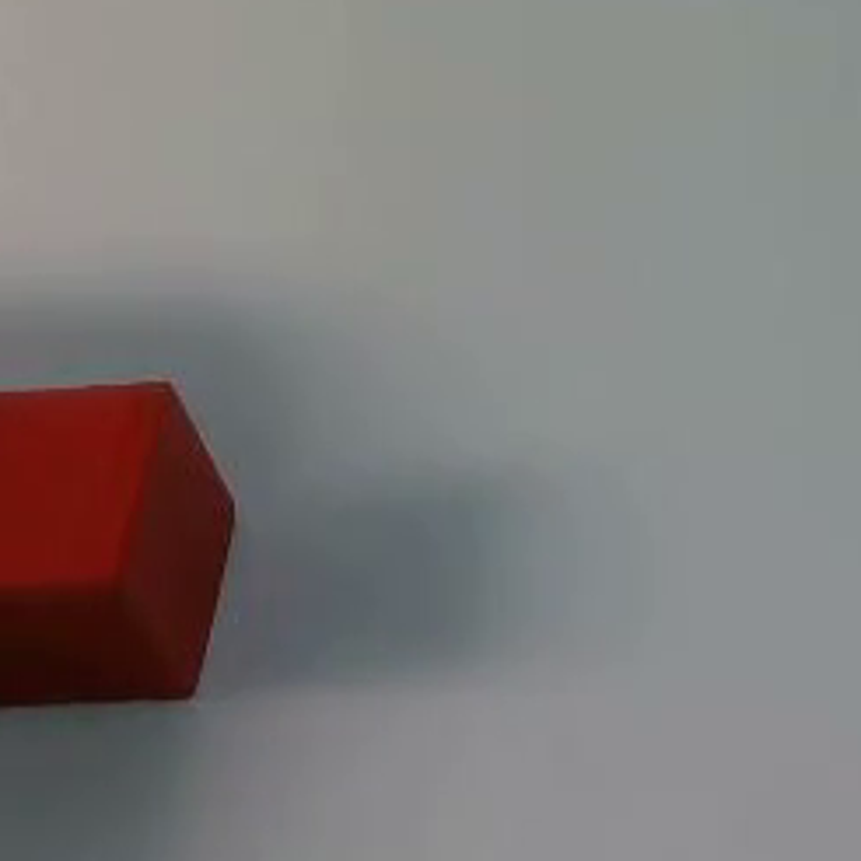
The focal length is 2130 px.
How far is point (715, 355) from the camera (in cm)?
50.2
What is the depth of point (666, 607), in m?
0.457
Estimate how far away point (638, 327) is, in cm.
51.1
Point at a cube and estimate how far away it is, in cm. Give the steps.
Location: (64, 540)
Endpoints: (64, 390), (64, 701)
Size in pixels = 701 - 390 = 311 px
True size: about 6.7 cm
Depth = focal length * true size / size in pixels = 2130 * 6.7 / 311 = 45.9 cm
